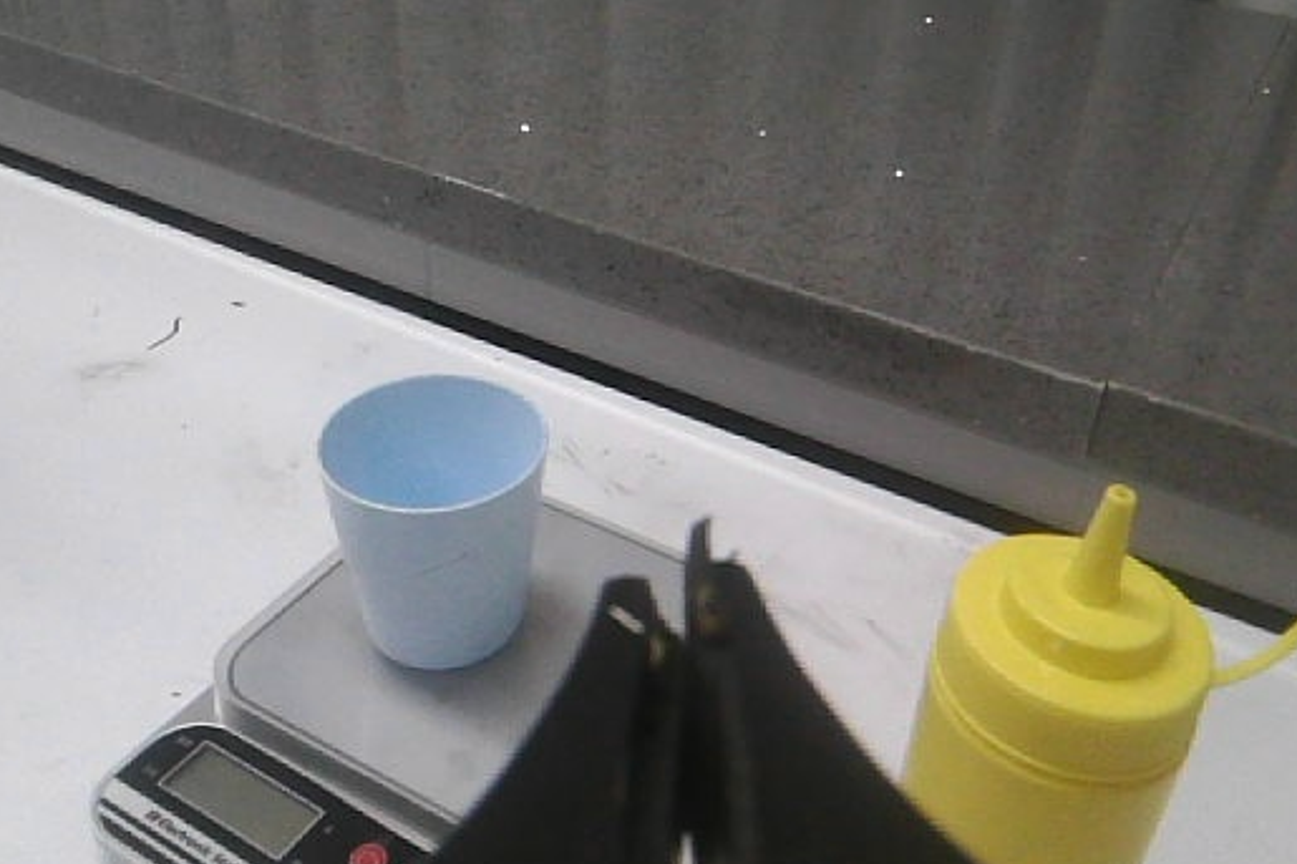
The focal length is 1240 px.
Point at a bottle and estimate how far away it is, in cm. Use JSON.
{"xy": [1071, 666], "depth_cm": 27.7}
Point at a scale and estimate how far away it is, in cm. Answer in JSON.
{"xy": [270, 817], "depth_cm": 40.0}
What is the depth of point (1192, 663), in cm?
28.5
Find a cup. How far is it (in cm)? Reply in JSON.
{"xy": [431, 459], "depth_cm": 43.6}
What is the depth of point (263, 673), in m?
0.429
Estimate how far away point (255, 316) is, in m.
0.699
